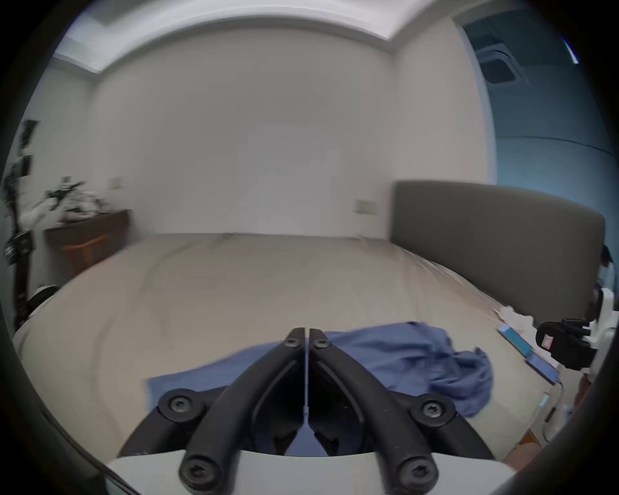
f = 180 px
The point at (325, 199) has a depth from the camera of 129.6 cm.
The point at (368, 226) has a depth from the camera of 141.8 cm.
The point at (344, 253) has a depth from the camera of 100.9 cm.
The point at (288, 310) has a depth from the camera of 49.4 cm.
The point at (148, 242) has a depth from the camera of 88.2 cm.
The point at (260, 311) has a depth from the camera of 47.5 cm.
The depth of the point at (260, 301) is 51.9 cm.
